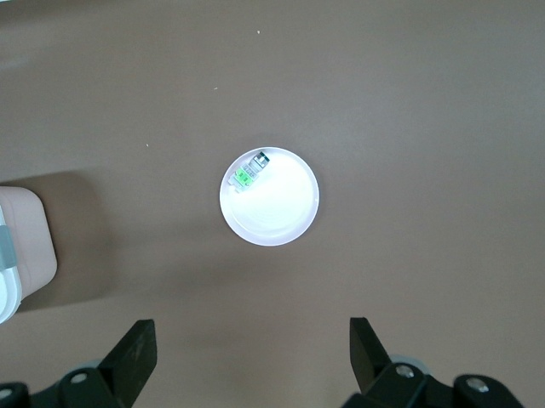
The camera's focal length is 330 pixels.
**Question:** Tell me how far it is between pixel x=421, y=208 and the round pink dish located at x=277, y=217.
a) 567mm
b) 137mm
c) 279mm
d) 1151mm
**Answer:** c

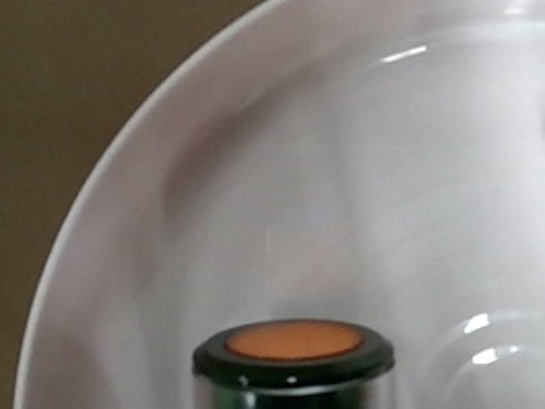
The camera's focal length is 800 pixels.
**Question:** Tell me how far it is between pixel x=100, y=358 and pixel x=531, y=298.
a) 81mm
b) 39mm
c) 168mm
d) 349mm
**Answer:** a

